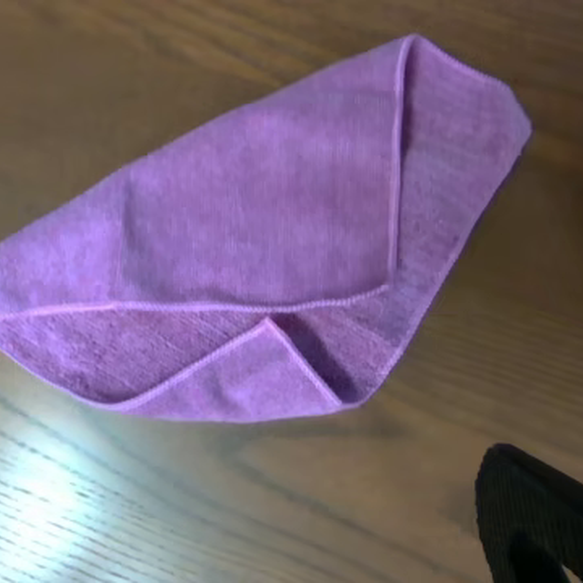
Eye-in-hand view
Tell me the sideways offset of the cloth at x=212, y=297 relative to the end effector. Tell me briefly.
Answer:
Best guess: 0.006 metres left.
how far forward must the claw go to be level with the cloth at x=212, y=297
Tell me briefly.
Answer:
0.216 metres forward.
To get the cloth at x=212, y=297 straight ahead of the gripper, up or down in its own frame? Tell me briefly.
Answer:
It's down in the gripper's frame.
